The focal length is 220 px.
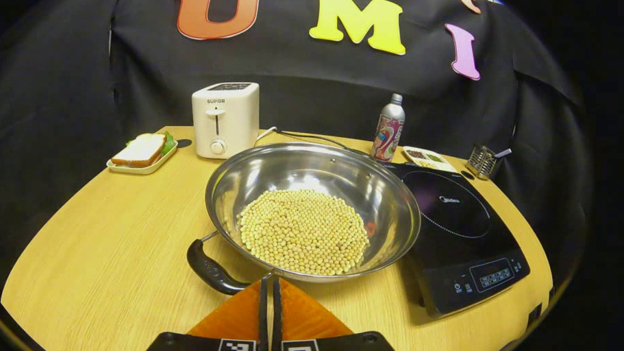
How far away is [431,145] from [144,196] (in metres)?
0.97

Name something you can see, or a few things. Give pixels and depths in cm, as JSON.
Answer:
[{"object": "pot", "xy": [312, 213], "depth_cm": 31.1}, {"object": "white toaster", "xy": [225, 118], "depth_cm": 37.0}, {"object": "induction cooktop", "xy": [463, 226], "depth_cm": 27.9}, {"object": "bottle", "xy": [388, 128], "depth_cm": 47.6}]

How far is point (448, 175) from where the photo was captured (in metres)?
0.44

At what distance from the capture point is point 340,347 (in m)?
0.06

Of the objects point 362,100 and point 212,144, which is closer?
point 212,144

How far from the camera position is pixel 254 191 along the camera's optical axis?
31.8 centimetres

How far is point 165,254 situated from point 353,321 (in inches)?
8.95

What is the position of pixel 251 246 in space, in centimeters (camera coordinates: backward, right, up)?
(-23.5, -6.9, -9.4)

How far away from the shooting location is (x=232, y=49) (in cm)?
55.7

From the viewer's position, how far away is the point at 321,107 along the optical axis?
699 mm

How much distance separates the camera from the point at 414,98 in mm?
713

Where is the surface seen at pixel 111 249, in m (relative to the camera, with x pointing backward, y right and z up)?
(-0.175, -0.250, -0.104)

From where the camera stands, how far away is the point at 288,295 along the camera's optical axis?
0.11 m

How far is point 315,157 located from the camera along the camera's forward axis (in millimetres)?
367

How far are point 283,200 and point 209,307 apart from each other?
20.4cm

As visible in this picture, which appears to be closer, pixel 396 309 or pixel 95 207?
pixel 396 309

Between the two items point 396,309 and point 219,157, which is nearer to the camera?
point 396,309

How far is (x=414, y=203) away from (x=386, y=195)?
0.06m
